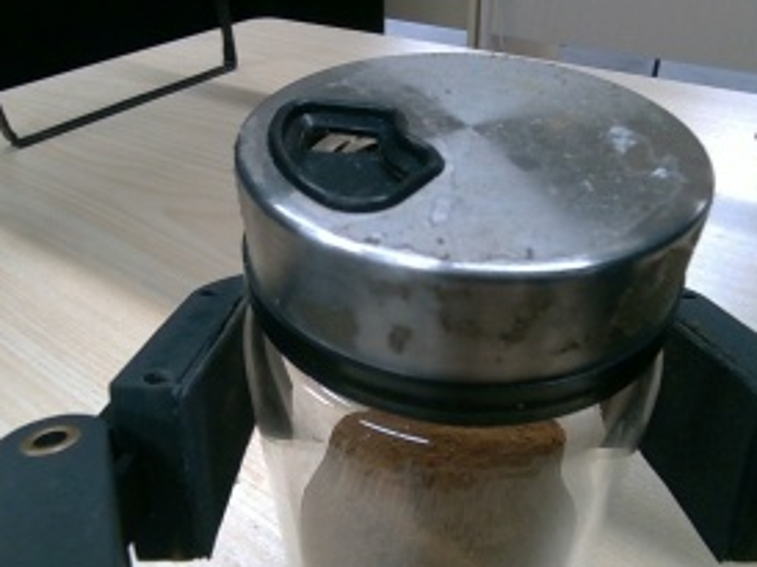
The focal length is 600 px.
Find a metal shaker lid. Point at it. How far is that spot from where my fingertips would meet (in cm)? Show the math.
Where the fingertips would meet: pixel (433, 309), depth ≈ 11.2 cm
Metal shaker lid: pixel (479, 189), depth ≈ 5.4 cm
Forward = object depth - fingertip depth = 5.4 - 11.2 = -5.8 cm
Right of the fingertips ≈ 0.0 cm
Down from the fingertips ≈ -1.4 cm
Straight-line distance = sqrt(forward^2 + right^2 + down^2) = sqrt((-5.8)^2 + 0.0^2 + (-1.4)^2) = 6.0 cm
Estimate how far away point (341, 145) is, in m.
0.06
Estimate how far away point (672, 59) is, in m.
1.50
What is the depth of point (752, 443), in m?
0.07
